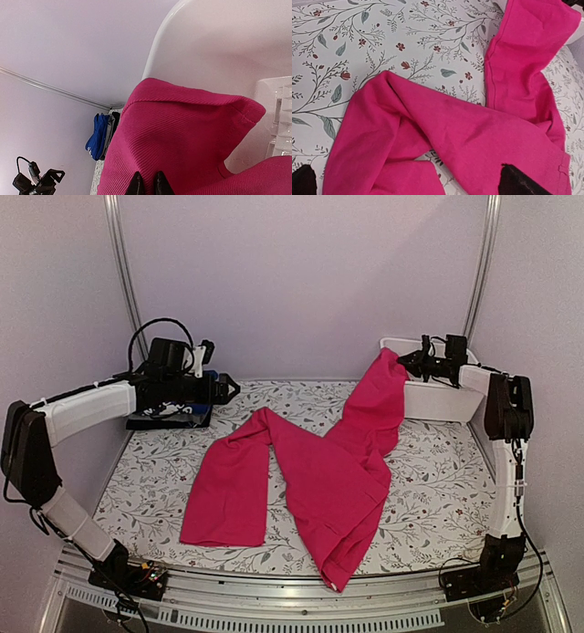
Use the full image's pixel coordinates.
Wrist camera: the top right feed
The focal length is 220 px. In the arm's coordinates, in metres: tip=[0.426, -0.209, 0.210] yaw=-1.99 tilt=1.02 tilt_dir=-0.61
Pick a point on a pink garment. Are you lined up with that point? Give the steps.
Pink garment: at (472, 136)
Going straight down, the gripper lands at: (367, 183)
Error right in the image ≈ 0.146 m
Error up in the image ≈ 0.066 m
Image right, in the arm's axes = (cos(yaw), sin(yaw)) = (cos(-1.99), sin(-1.99)) = (-0.407, -0.913)
Image up, in the arm's axes = (-sin(yaw), cos(yaw)) = (0.913, -0.407)
Move = error right * image right + error up * image up = 0.146 * (-0.407, -0.913) + 0.066 * (0.913, -0.407) = (0.001, -0.160) m
Target = tip + move = (0.426, -0.209) + (0.001, -0.160) = (0.427, -0.369) m
Distance to move = sqrt(0.001^2 + (-0.160)^2) = 0.160 m
Lined up (within 0.02 m)? 0.160 >= 0.02, so no
